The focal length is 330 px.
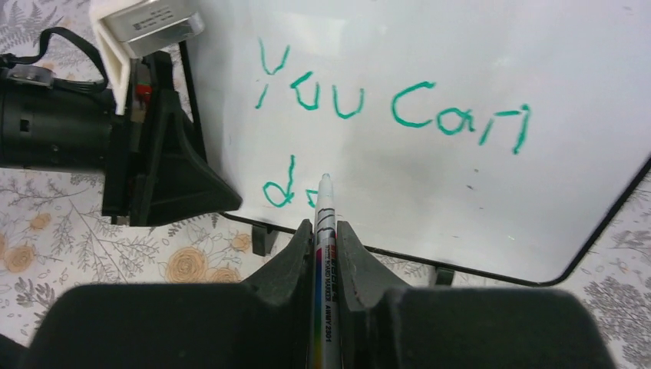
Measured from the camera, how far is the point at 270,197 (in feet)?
0.928

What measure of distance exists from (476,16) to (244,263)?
0.265m

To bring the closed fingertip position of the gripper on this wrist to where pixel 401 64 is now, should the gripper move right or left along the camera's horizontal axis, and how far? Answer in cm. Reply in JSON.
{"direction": "right", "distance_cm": 4.4}

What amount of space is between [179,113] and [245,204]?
0.114 metres

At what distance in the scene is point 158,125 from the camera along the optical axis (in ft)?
0.633

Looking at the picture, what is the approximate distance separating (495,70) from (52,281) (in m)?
0.419

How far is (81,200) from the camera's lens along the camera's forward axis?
1.156ft

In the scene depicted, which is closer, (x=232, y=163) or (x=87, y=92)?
(x=87, y=92)

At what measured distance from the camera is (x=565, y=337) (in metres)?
0.031

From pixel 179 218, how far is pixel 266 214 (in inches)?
2.82

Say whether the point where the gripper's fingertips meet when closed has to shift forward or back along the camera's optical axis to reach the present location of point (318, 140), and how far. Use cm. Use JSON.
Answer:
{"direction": "forward", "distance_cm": 9.3}

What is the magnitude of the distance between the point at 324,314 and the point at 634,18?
0.203m

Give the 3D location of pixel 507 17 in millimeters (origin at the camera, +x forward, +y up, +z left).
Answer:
(173, 90, -94)

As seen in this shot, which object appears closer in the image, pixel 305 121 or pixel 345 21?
pixel 345 21

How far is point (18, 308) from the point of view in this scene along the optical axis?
0.312 meters

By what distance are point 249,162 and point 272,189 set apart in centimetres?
2.9

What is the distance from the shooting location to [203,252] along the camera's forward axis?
32.0cm

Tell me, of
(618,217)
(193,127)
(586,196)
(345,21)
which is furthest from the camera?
(618,217)

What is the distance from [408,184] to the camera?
24.6 cm

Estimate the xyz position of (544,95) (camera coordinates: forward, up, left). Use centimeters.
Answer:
(19.1, 5.4, -12.5)

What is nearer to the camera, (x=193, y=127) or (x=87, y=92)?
(x=87, y=92)

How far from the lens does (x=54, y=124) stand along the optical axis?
18.5cm

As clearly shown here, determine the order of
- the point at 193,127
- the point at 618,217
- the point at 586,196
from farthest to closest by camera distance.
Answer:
the point at 618,217 → the point at 193,127 → the point at 586,196

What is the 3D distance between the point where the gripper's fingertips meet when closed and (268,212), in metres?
0.153

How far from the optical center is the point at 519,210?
0.775 ft

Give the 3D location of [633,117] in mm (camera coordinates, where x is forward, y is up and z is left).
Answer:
(186, 40, -172)

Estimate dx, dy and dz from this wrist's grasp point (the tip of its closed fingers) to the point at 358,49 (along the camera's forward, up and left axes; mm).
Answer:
(51, 102, -19)
